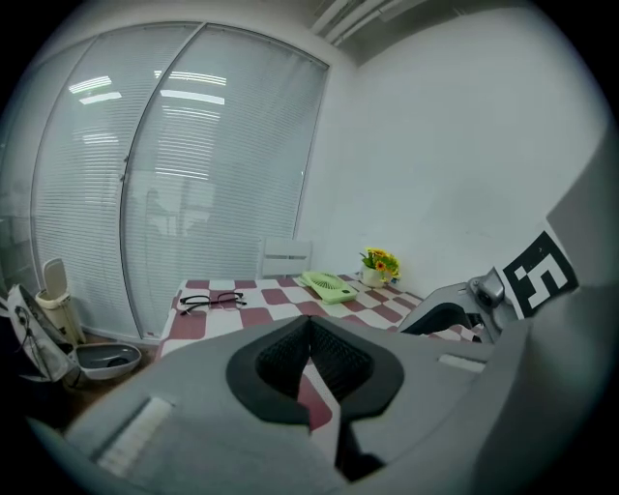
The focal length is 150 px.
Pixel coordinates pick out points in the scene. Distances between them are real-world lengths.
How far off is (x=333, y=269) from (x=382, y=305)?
58.5cm

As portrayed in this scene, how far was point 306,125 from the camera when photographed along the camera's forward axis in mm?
827

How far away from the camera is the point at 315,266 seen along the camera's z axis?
3.639ft

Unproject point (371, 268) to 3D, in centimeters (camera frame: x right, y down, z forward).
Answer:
(25.4, 8.8, 55.7)

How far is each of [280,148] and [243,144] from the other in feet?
0.735

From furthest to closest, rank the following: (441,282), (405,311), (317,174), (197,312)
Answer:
(317,174)
(441,282)
(405,311)
(197,312)

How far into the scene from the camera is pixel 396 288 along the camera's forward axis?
58.1 cm

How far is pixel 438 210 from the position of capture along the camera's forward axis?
470mm

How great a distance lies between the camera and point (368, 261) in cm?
56.9

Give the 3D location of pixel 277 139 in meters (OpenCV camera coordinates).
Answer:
(-0.197, -0.665, 0.775)

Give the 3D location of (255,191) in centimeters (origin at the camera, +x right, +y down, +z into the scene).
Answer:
(-31.4, -32.5, 80.5)

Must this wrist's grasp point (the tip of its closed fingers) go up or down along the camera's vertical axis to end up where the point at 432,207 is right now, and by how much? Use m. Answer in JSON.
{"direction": "up", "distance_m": 0.218}

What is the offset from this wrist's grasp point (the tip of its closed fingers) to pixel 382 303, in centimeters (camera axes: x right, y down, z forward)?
(23.6, 13.5, 32.6)

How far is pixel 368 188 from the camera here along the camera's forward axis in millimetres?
786

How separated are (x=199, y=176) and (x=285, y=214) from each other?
555 millimetres

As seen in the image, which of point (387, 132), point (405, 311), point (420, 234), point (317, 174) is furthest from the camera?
point (317, 174)

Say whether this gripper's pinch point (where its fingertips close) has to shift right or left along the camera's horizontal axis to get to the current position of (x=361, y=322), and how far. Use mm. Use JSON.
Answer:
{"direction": "right", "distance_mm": 121}

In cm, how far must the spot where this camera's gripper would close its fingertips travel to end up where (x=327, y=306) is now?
28.8

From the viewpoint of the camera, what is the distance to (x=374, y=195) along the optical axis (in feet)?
2.447

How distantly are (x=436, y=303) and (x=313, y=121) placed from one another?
1192 millimetres

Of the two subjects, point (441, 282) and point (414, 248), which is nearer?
point (441, 282)

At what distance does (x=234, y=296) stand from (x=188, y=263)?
644 millimetres

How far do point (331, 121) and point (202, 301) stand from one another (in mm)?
1283

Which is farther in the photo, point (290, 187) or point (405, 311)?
point (290, 187)

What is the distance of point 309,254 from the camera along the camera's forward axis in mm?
1030

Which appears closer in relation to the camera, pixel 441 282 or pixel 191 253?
pixel 441 282

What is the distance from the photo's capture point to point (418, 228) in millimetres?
544
